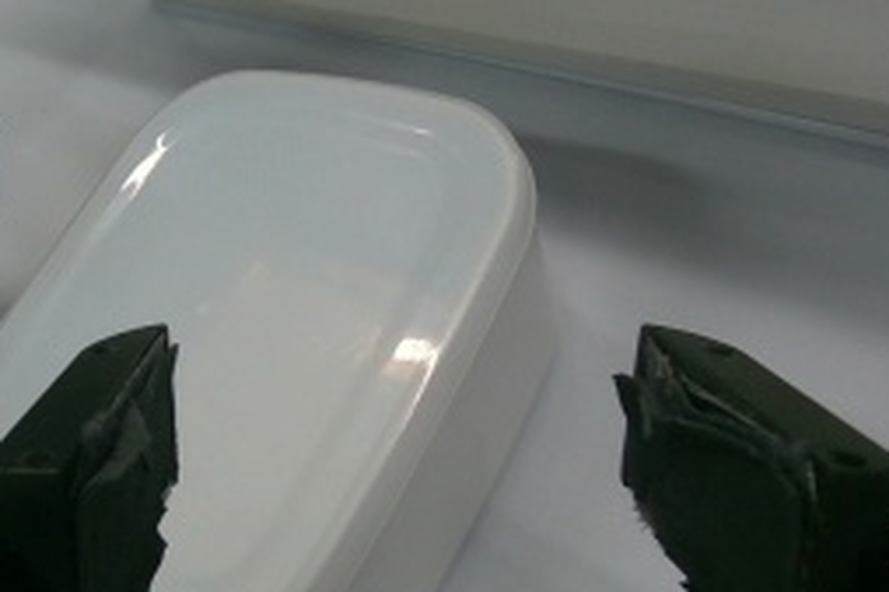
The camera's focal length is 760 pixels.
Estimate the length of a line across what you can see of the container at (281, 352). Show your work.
Physical size ≈ 12.2 cm
Edges: (63, 239), (489, 495)
Size in the image = √((489 − 63)² + (495 − 239)²) = 497 px
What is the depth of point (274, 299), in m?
0.153
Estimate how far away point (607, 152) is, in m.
0.212
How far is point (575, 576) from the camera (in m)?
0.166
